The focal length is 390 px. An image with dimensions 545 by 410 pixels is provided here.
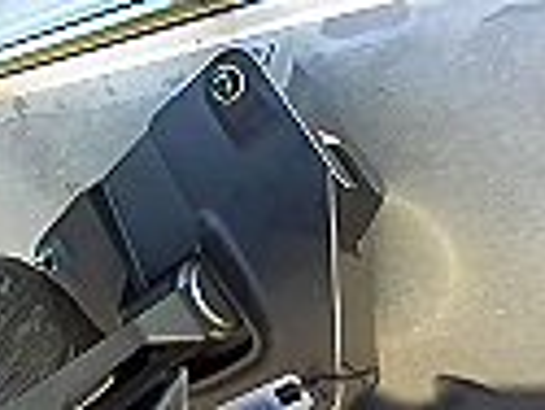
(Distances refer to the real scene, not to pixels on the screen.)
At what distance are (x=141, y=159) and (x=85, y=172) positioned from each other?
1.542 ft

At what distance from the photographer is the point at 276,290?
57.6 centimetres

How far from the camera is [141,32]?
922mm

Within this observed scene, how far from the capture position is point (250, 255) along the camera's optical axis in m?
0.59

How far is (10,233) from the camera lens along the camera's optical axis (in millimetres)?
1264

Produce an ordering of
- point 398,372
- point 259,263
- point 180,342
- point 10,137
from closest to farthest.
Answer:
1. point 180,342
2. point 259,263
3. point 398,372
4. point 10,137

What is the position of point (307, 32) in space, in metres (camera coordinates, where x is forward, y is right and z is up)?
(0.816, 0.071, 0.356)

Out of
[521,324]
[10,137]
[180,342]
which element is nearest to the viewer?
[180,342]

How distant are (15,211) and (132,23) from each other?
0.76 metres

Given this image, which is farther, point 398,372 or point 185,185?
point 398,372

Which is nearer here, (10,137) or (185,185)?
(185,185)

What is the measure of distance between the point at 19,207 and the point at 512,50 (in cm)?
136.8

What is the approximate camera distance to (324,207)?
540mm

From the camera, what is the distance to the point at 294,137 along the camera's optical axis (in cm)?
54.7

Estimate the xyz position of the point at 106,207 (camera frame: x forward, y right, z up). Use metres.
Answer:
(0.772, -0.330, -0.004)

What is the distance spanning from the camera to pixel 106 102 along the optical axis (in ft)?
3.36

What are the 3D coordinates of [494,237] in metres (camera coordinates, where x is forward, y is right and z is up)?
(0.760, 0.418, -0.062)

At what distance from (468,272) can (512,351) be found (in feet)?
0.56

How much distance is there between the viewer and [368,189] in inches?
22.74

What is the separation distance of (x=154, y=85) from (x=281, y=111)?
52.3 cm

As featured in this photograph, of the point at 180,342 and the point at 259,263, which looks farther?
the point at 259,263

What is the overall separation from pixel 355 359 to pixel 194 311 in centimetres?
24.9

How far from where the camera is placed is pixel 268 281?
1.904 feet
